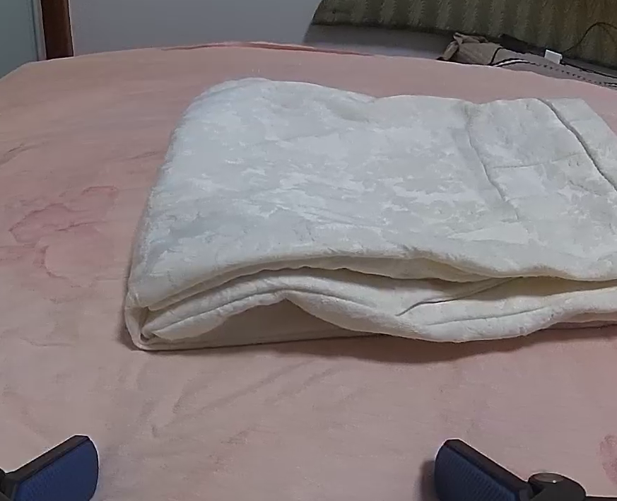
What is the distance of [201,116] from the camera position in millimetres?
294

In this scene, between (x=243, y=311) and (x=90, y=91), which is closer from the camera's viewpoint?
(x=243, y=311)

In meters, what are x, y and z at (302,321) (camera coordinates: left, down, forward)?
(0.002, 0.023, 0.174)

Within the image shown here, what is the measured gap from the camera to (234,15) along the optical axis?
150.6 cm

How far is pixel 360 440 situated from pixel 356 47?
155.9cm

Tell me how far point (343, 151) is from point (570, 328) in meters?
0.141

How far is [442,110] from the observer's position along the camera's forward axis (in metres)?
0.333

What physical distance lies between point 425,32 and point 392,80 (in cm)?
105.2

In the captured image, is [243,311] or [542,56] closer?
[243,311]

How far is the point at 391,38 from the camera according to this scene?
1522 mm

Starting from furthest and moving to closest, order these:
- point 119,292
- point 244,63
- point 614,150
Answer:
point 244,63 > point 614,150 > point 119,292

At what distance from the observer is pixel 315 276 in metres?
0.173

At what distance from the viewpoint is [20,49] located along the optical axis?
4.234 ft

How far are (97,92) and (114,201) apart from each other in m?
0.278

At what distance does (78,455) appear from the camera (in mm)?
114

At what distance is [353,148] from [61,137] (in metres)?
0.224

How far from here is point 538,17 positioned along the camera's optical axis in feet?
4.641

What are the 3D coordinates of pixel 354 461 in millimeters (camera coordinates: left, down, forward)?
(-13, 57, 137)

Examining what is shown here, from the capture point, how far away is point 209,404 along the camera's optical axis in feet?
0.494

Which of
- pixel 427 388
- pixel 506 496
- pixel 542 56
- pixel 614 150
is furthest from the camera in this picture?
pixel 542 56

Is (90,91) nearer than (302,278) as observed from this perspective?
No

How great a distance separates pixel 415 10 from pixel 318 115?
4.399ft

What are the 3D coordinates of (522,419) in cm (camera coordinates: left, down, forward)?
(-6.8, 5.0, 15.1)
